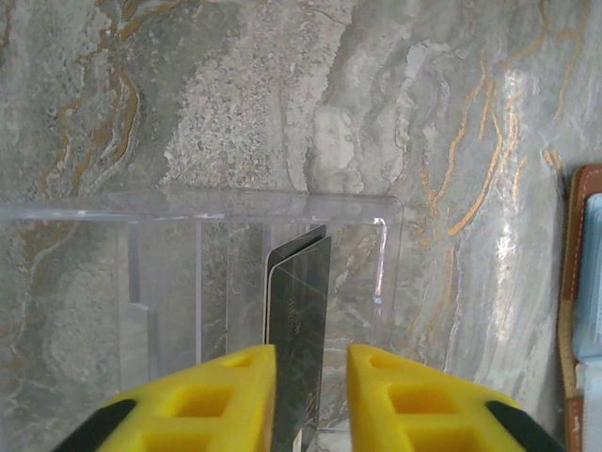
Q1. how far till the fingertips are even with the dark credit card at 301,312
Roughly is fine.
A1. 1 inch ahead.

